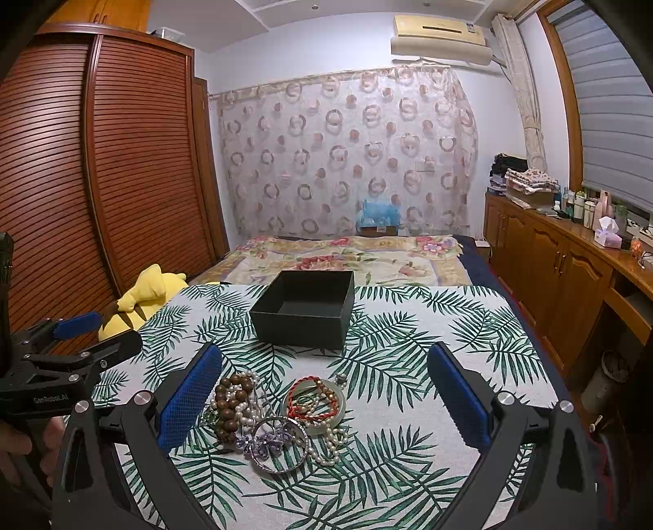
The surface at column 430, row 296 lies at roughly 16.5in from the camera.
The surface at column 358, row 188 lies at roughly 81.9in from the camera.
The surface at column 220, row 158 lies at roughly 84.5in from the camera.
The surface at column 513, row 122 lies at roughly 56.8in from the camera.
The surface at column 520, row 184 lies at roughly 47.5in from the camera.
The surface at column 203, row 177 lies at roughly 51.3in from the camera.
